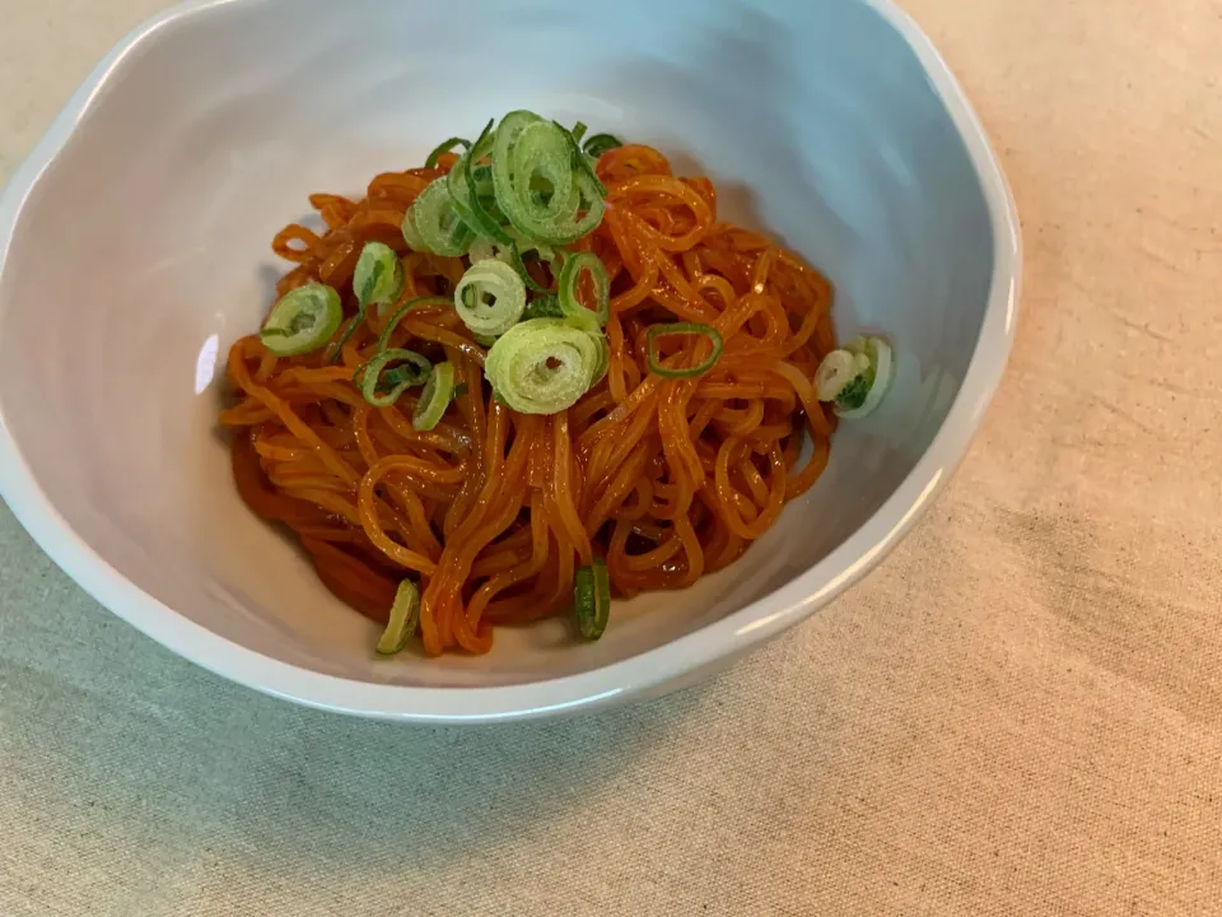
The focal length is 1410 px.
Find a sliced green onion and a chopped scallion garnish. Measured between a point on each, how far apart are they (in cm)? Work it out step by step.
Sliced green onion: pixel (542, 181), depth: about 25.9 cm
Chopped scallion garnish: pixel (544, 364), depth: about 25.5 cm
Gap in the image plane: about 3.4 cm
Depth gap = 25.9 - 25.5 = 0.4 cm
Distance = sqrt(gap in the image plane^2 + depth gap^2) = sqrt(3.4^2 + 0.4^2) = 3.4 cm
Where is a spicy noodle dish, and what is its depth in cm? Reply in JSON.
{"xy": [536, 386], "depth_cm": 25.4}
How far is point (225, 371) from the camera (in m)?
0.292
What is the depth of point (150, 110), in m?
0.272
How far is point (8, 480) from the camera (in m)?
0.225
